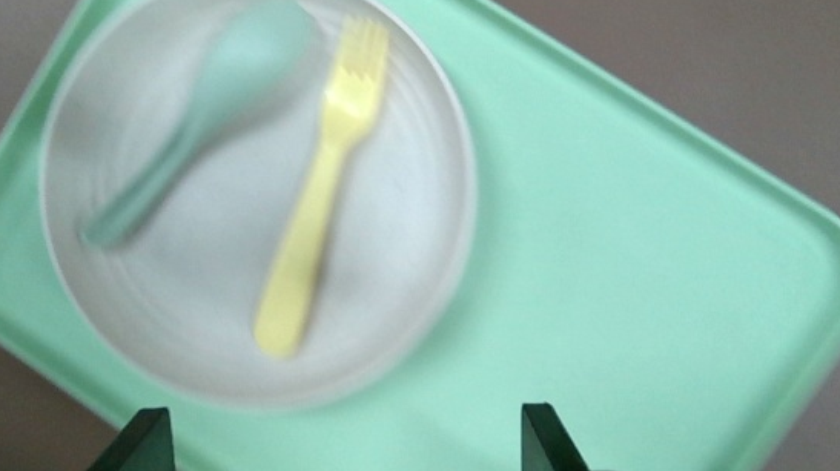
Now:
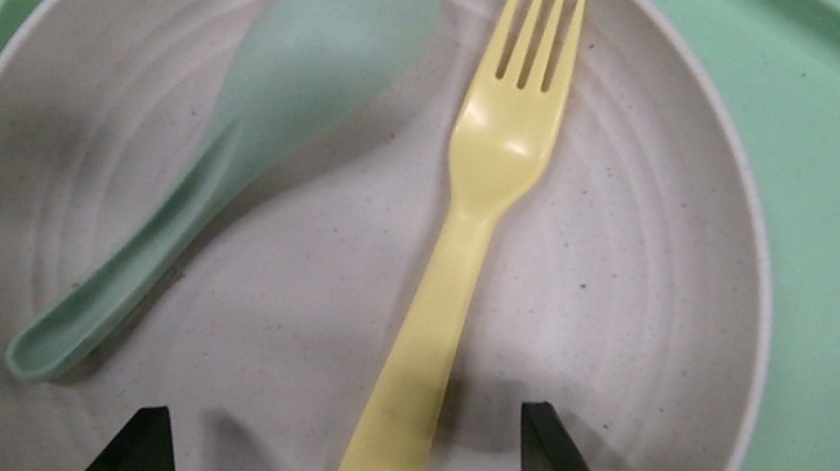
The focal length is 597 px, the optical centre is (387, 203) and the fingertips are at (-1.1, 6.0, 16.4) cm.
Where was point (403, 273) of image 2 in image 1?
[296, 182]
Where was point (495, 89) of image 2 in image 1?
[342, 79]
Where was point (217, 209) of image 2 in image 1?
[194, 151]
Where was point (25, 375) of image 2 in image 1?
[90, 244]
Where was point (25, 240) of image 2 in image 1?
[86, 170]
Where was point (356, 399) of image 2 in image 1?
[274, 252]
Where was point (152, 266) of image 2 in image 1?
[159, 182]
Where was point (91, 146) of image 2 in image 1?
[120, 116]
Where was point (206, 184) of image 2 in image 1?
[187, 136]
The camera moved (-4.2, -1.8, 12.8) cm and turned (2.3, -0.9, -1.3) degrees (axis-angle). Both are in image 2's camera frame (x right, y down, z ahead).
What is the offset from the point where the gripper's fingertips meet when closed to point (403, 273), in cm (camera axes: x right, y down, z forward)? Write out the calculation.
In image 1: (296, 182)
Lens distortion: small
With the camera's turn undone = (296, 182) rotated by (-2.3, 0.9, 1.3) degrees = (306, 204)
Disparity in x = 306 - 403 = -97 px
Pixels from centre = 306 - 387 = -81 px
Depth = (focal length · move right - pixels from centre · move ahead) / disparity = (597 · (-4.2) - (-81) · 12.8) / (-97) = (-2507.4 - (-1036.8)) / (-97) = -1470.6 / (-97) = 15.2 cm
Right of the camera = (x - centre x) · depth / focal length = (403 - 387) · 15.2 / 597 = 0.4 cm
Down from the camera = (y - centre y) · depth / focal length = (273 - 203) · 15.2 / 597 = 1.8 cm
From the fingertips = (right, down, depth) - fingertips = (0.4, 1.8, 15.2) - (-1.1, 6.0, 16.4) = (1.5, -4.2, -1.2) cm
If I closed now, would that point be between the fingertips? no
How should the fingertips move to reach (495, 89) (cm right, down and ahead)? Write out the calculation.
In image 1: (342, 79)
Lens distortion: small
With the camera's turn undone = (342, 79) rotated by (-2.3, 0.9, 1.3) degrees = (354, 103)
Disparity in x = 354 - 495 = -141 px
Pixels from centre = 354 - 387 = -33 px
Depth = (focal length · move right - pixels from centre · move ahead) / disparity = (597 · (-4.2) - (-33) · 12.8) / (-141) = (-2507.4 - (-422.4)) / (-141) = -2085 / (-141) = 14.8 cm
Right of the camera = (x - centre x) · depth / focal length = (495 - 387) · 14.8 / 597 = 2.7 cm
Down from the camera = (y - centre y) · depth / focal length = (89 - 203) · 14.8 / 597 = -2.8 cm
From the fingertips = (right, down, depth) - fingertips = (2.7, -2.8, 14.8) - (-1.1, 6.0, 16.4) = (3.8, -8.8, -1.6) cm
If I closed now, would that point be between the fingertips? no
